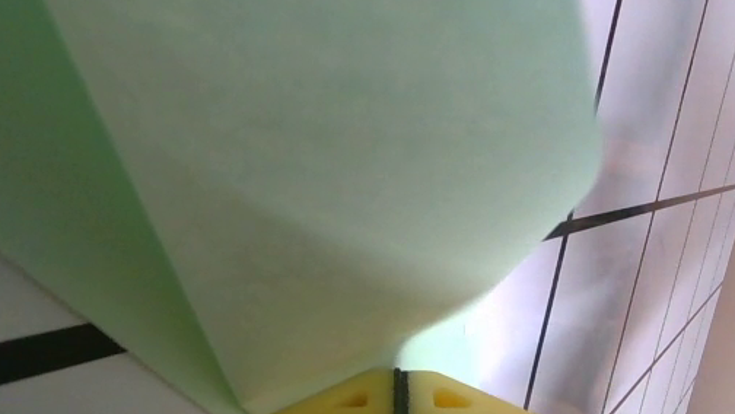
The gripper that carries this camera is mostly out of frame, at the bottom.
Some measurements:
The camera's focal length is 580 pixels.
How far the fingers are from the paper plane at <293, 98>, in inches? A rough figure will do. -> 2 inches.
